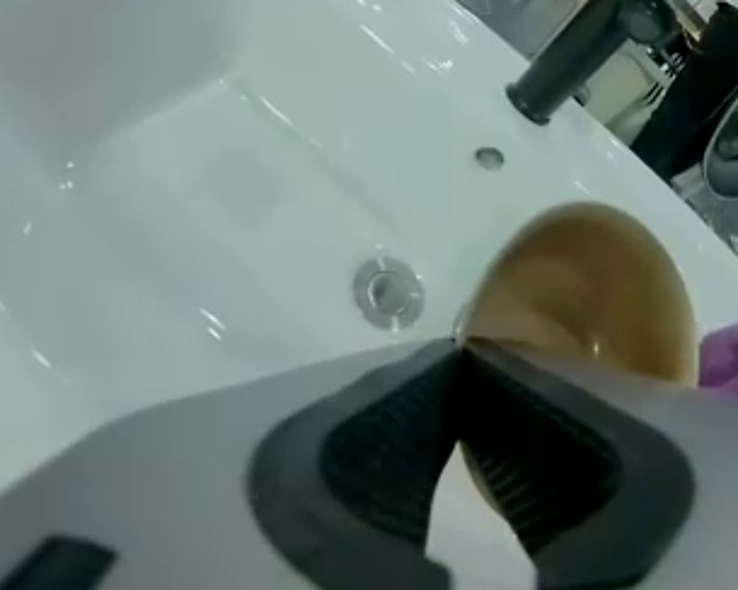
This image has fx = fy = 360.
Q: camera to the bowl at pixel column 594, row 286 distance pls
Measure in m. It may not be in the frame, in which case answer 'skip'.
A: Maybe 0.133 metres.
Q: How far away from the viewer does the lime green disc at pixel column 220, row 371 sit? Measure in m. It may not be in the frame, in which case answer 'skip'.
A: skip
